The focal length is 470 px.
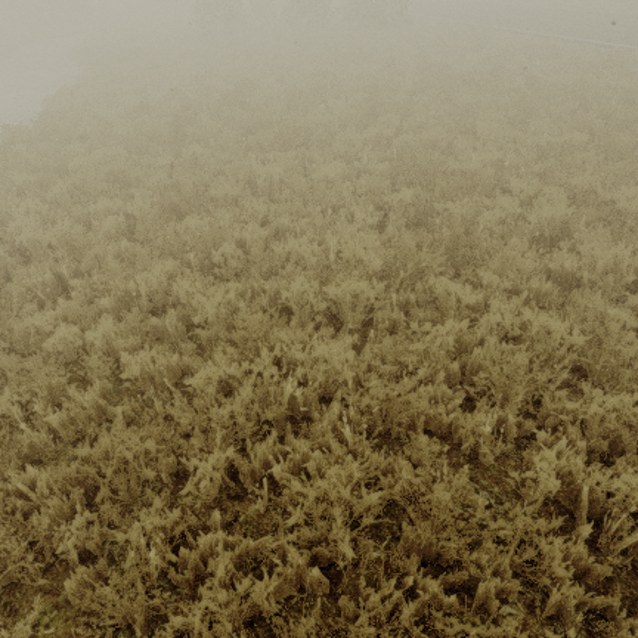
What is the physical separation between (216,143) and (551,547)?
9482 mm

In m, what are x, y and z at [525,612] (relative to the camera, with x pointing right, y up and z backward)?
(1.31, -1.91, -3.24)

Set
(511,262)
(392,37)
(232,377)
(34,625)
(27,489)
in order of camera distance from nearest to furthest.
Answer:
(34,625) → (27,489) → (232,377) → (511,262) → (392,37)

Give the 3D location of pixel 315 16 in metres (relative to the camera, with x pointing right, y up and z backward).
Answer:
(-0.34, 16.31, -25.75)

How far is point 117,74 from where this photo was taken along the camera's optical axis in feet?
53.5

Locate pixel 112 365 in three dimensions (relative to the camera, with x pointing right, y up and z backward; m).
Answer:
(-2.19, -0.49, -4.77)

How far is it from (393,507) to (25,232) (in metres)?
6.18

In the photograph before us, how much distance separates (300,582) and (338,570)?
0.29 meters

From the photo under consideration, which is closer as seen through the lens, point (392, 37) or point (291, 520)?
point (291, 520)

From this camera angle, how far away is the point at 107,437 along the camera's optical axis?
3376 millimetres

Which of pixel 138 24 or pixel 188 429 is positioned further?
pixel 138 24

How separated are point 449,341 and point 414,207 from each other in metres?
3.77

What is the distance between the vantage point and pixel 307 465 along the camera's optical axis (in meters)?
3.75

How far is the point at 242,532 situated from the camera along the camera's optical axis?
11.2ft

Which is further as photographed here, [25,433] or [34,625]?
[25,433]

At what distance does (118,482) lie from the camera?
3.48 metres

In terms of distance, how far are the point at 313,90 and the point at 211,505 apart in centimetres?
1306

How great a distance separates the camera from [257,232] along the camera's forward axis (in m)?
6.69

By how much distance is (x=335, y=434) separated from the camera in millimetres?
4186

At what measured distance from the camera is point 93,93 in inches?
545

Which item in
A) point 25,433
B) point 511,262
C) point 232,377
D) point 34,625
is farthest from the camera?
point 511,262

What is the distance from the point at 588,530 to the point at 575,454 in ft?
1.74

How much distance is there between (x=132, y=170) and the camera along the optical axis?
843cm
